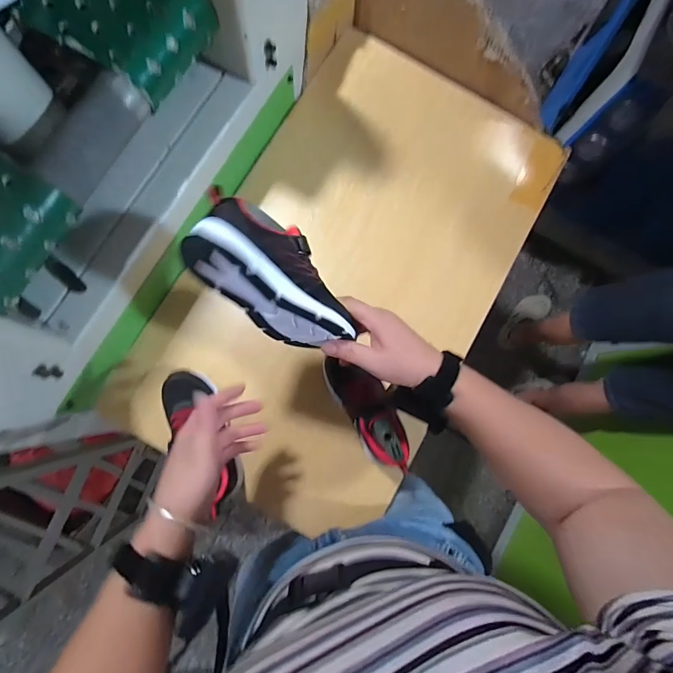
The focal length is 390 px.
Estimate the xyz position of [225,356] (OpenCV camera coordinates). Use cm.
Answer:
(-17.7, 3.1, 61.8)

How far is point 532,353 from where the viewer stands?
1.391 metres

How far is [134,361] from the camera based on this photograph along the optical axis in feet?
2.035

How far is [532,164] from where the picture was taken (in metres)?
0.717

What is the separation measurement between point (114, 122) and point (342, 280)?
1.262 ft

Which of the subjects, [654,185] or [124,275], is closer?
[124,275]

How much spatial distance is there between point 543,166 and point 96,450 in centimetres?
115.6

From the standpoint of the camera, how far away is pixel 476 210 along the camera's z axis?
0.671m

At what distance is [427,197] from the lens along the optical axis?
2.258 ft

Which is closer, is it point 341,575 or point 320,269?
point 341,575

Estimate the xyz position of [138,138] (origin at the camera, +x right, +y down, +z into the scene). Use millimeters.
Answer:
(-267, -267, 526)

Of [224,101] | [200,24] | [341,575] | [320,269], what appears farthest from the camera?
[320,269]

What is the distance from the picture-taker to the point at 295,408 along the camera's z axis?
0.620m

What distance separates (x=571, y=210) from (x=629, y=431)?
2.406 ft

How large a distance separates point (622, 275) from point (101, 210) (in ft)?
4.707

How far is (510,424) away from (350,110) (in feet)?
1.958

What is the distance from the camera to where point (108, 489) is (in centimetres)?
98.3

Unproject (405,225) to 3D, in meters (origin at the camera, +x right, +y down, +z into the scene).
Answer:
(0.123, -0.197, 0.690)

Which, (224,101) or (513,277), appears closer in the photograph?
(224,101)

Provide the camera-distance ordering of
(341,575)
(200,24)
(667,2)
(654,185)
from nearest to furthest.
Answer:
1. (341,575)
2. (200,24)
3. (667,2)
4. (654,185)

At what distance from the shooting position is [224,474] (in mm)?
538

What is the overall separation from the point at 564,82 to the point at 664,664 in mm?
1579

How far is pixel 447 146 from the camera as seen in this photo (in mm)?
682
